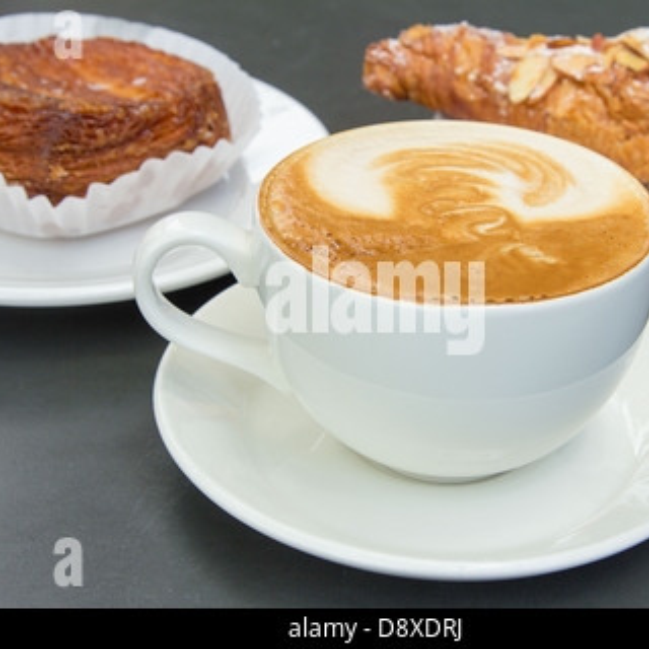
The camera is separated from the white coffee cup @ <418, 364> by forty-one centimetres.
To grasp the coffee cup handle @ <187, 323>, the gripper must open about three centimetres.
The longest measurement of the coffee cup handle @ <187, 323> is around six centimetres.
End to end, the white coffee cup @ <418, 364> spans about twelve centimetres.
